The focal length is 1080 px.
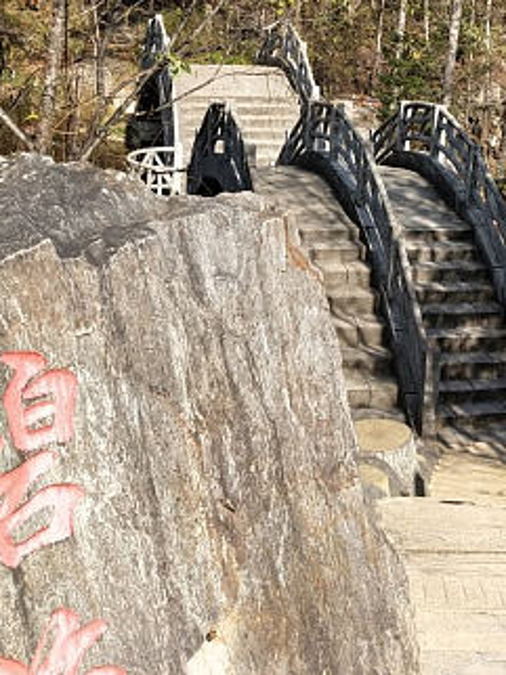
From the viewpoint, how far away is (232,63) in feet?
64.2

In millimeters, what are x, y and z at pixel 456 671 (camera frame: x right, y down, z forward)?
(652, 1048, 3582)

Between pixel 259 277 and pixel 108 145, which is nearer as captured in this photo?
pixel 259 277

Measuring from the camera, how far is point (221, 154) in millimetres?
14025

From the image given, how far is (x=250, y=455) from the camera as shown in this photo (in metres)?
2.97

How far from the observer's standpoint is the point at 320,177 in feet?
42.3

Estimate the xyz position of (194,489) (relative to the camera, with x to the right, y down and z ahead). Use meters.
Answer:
(-0.14, 0.38, 2.85)

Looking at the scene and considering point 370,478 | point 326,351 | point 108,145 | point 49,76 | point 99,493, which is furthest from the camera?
point 108,145

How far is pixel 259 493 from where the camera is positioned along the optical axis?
117 inches

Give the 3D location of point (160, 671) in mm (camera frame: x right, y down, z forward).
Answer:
(-211, 783, 2760)

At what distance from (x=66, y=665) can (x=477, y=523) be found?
12.1ft

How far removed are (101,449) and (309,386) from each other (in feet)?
2.34

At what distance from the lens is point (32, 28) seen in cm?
1515

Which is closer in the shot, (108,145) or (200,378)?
(200,378)

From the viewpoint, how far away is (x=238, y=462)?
2.94 m

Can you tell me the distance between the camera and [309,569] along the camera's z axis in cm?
308

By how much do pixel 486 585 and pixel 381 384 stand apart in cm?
577

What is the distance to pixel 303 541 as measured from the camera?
10.1 ft

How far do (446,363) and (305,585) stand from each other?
779cm

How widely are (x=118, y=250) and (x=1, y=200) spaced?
364 mm

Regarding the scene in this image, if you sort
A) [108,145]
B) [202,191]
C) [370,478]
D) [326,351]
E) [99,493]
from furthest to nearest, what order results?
[108,145], [202,191], [370,478], [326,351], [99,493]

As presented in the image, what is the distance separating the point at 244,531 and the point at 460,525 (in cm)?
312
